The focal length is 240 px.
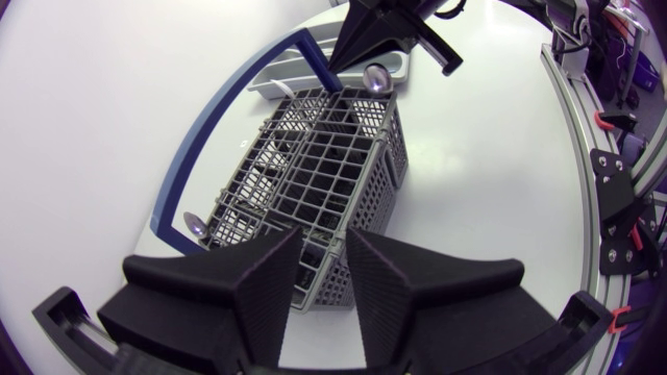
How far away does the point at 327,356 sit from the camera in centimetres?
20.8

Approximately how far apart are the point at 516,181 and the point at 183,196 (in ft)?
2.075

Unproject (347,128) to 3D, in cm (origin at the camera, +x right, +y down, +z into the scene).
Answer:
(2.4, -4.1, 23.2)

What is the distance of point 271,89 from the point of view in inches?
19.52

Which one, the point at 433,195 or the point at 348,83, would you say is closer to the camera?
the point at 433,195

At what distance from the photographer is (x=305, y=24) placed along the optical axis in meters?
0.801

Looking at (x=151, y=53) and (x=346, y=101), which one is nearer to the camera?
(x=346, y=101)

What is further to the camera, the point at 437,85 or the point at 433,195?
the point at 437,85

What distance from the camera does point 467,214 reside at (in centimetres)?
23.7

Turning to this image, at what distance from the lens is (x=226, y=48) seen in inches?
27.10

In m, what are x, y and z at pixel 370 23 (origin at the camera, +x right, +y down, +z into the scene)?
(0.043, -0.136, 0.187)

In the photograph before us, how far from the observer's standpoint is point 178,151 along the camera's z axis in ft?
0.419

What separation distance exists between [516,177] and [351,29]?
0.263m

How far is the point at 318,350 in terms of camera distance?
0.708 feet

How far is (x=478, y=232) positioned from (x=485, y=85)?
0.259 m

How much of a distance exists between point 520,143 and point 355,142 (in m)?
0.249

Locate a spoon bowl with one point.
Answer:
(375,75)

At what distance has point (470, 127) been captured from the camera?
0.964ft
